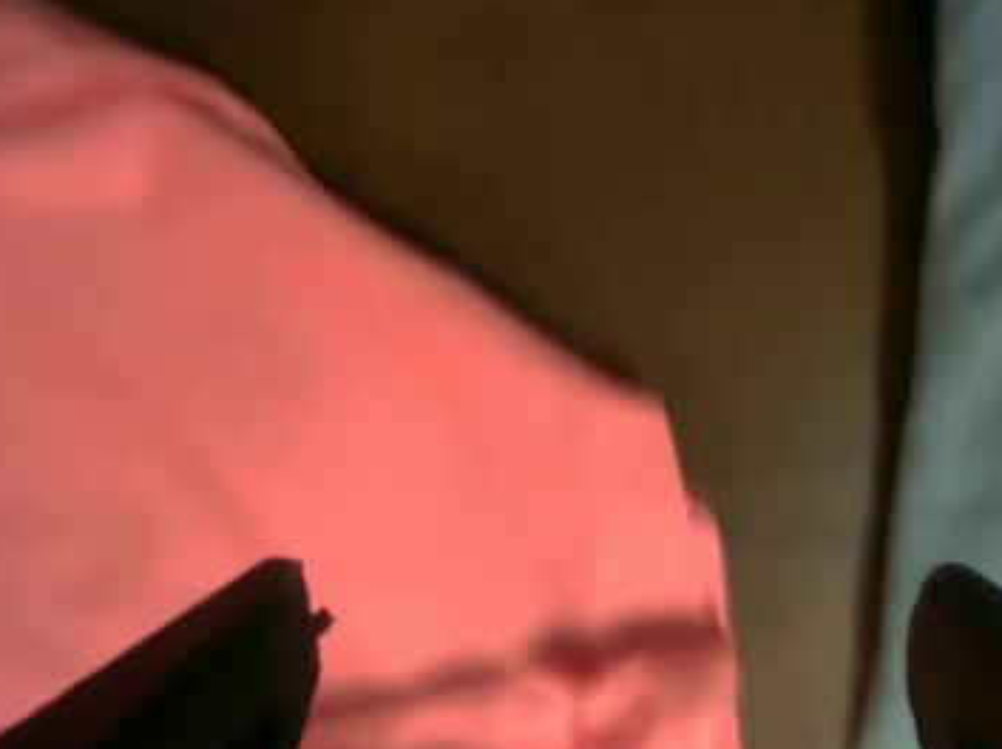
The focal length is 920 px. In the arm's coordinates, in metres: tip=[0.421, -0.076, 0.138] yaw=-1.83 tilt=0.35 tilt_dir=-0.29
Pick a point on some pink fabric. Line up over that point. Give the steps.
Pink fabric: pixel (97, 378)
Spot straight below the gripper: (606, 363)
Error right in the picture ≈ -0.135 m
Error up in the picture ≈ -0.005 m
Picture right, in the arm's axes = (cos(yaw), sin(yaw)) = (cos(-1.83), sin(-1.83)) = (-0.256, -0.967)
Picture up, in the arm's axes = (-sin(yaw), cos(yaw)) = (0.967, -0.256)
Move = error right × picture right + error up × picture up = -0.135 × (-0.256, -0.967) + (-0.005) × (0.967, -0.256) = (0.030, 0.132) m
New position = tip + move = (0.421, -0.076) + (0.030, 0.132) = (0.451, 0.056) m
Distance to move = √(0.030² + 0.132²) = 0.135 m
Already lined up (within 0.02 m)? 0.135 ≥ 0.02, so no
